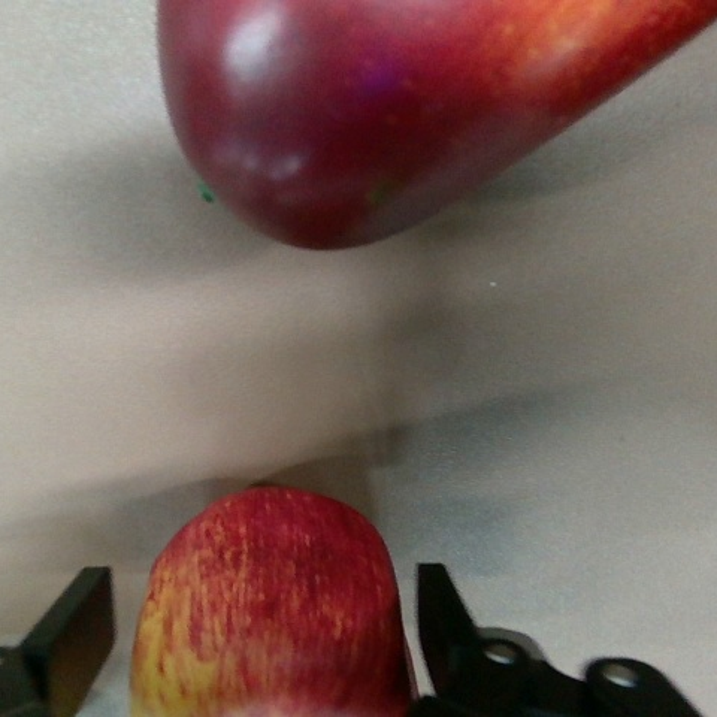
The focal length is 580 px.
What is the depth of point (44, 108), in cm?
12.1
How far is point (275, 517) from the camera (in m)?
0.14
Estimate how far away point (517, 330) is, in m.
0.14
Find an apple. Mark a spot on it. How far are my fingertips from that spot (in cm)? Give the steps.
Where the fingertips would meet: at (267, 583), depth ≈ 16.4 cm
Apple: at (271, 616), depth ≈ 11.5 cm
Forward = object depth − fingertip depth = 11.5 − 16.4 = -4.9 cm
Right of the fingertips ≈ 0.4 cm
Down from the fingertips ≈ -1.2 cm
Total distance = √(forward² + right² + down²) = √((-4.9)² + 0.4² + (-1.2)²) = 5.1 cm
